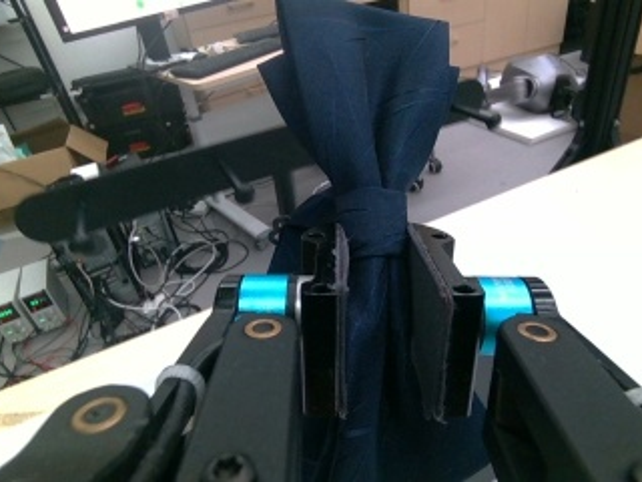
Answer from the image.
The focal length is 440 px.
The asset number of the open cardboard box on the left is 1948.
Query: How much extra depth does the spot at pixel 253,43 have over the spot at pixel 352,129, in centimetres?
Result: 148.5 cm.
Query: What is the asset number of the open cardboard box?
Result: The asset number of the open cardboard box is 1948.
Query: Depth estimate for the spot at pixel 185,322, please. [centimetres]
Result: 42.4 cm.
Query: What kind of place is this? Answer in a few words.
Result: A cluttered lab or workshop
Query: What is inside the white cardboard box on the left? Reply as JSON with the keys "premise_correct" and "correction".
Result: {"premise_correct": false, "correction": "The cardboard box on the left is brown, not white."}
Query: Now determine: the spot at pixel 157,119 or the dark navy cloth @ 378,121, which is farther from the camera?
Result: The spot at pixel 157,119.
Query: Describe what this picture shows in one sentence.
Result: A black two-fingered gripper is positioned around a knotted piece of dark blue fabric, with a pale table, tangled cables and equipment in the background.
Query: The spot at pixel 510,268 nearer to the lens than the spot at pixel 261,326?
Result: No.
